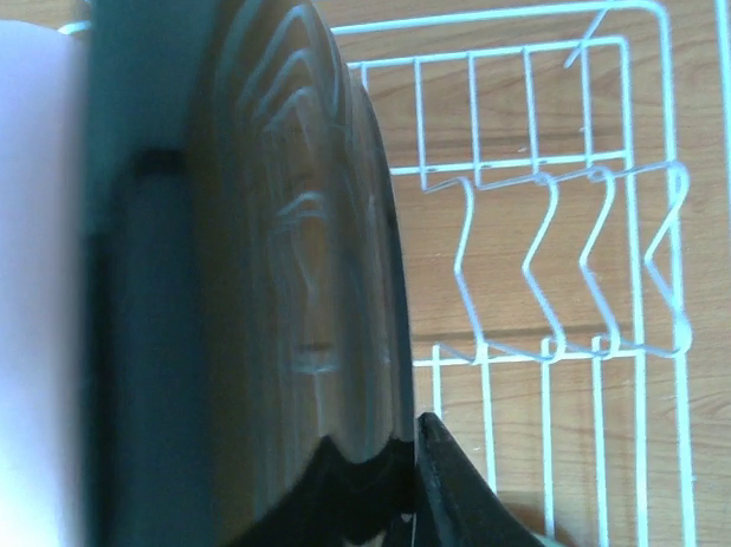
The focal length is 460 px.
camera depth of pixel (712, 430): 26 cm.
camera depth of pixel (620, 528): 27 cm.
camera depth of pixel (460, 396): 28 cm.
